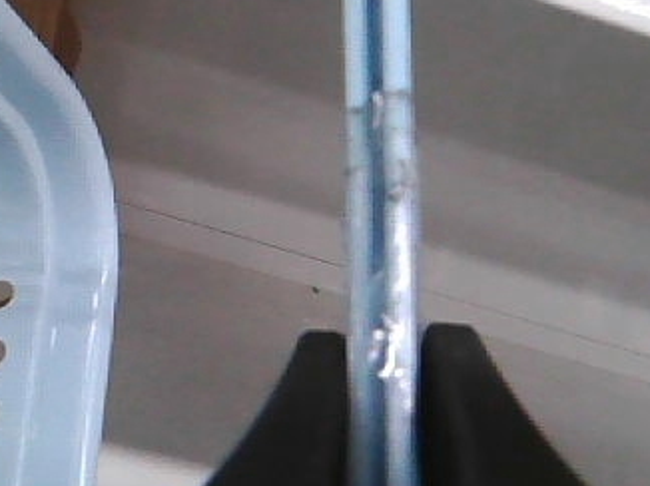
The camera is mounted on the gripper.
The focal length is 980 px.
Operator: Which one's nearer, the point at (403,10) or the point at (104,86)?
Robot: The point at (403,10)
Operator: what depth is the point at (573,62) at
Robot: About 54.8cm
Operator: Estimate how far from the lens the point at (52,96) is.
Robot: About 22.7cm
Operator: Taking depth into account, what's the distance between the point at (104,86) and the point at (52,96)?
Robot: About 35.7cm
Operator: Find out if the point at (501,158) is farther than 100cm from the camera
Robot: No
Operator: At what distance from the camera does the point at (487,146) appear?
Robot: About 57.8cm
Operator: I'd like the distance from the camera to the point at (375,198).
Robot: About 10.6cm
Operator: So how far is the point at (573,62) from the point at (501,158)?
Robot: About 7.2cm
